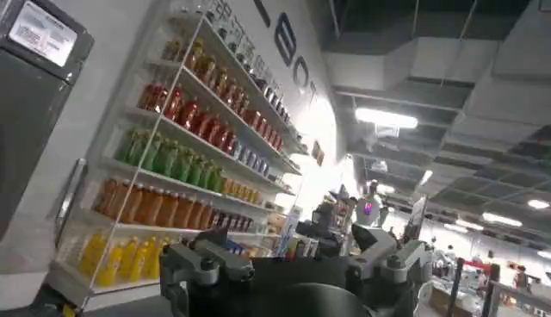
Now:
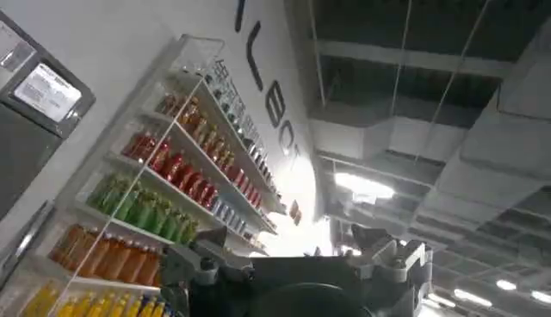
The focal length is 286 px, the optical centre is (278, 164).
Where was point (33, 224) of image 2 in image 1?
[71, 181]
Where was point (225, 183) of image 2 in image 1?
[243, 127]
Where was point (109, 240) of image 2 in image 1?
[142, 190]
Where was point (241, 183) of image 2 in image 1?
[259, 125]
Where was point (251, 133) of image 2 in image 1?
[264, 74]
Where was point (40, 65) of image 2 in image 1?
[27, 3]
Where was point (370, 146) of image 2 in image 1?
[391, 74]
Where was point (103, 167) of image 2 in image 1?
[122, 122]
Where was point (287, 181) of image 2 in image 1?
[307, 121]
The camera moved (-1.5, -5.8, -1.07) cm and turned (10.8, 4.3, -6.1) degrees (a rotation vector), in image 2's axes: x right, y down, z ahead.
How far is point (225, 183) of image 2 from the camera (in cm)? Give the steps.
In image 1: (243, 127)
Lens distortion: small
With the camera's turn undone = (243, 127) rotated by (-10.8, -4.3, 6.1) degrees = (223, 176)
Shift in y = 176 - 183 = -7 px, too small to triangulate
Depth ≈ 242.7 cm
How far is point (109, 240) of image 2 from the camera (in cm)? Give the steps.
In image 1: (142, 190)
Lens distortion: small
With the camera's turn undone = (142, 190) rotated by (-10.8, -4.3, 6.1) degrees = (105, 231)
Shift in y = 231 - 240 = -9 px, too small to triangulate
Depth ≈ 157.7 cm
